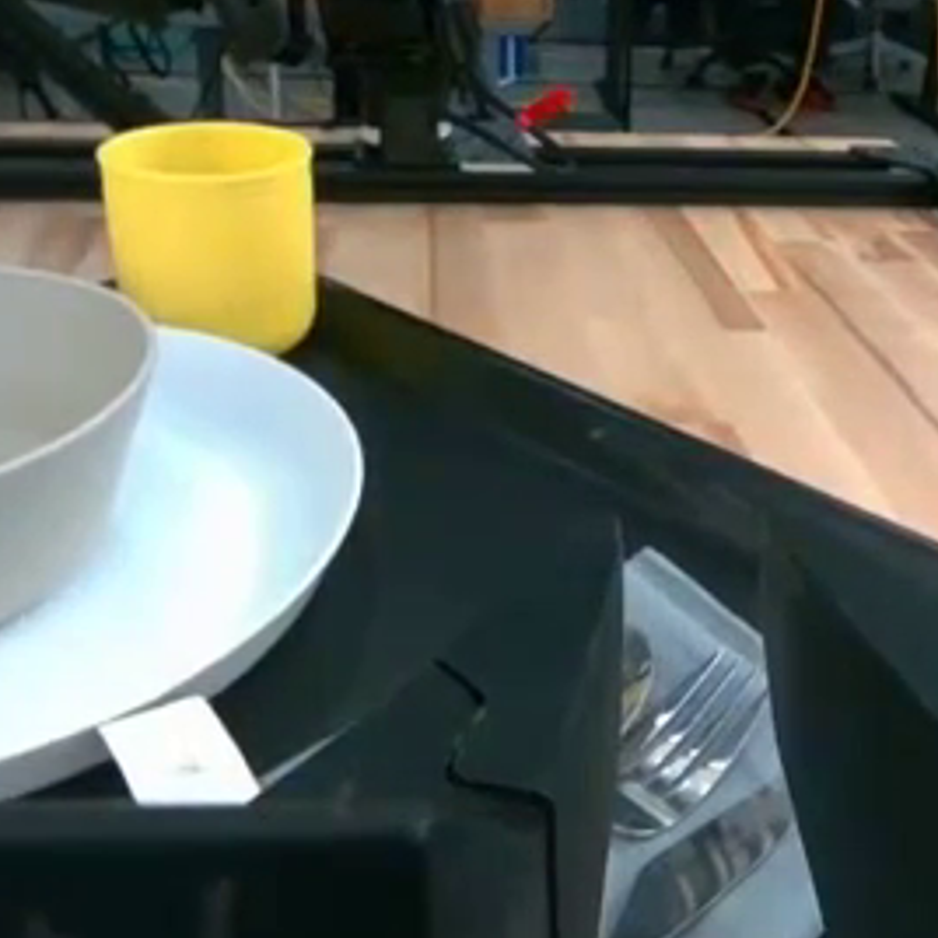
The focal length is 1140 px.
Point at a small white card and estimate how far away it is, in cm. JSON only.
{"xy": [180, 764], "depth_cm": 26.9}
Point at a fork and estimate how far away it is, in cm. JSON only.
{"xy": [677, 754], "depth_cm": 29.7}
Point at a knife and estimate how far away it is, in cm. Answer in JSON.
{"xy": [719, 855], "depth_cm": 26.7}
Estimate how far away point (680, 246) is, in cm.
68.6
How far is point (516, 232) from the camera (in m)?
0.692
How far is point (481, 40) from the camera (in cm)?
70.0
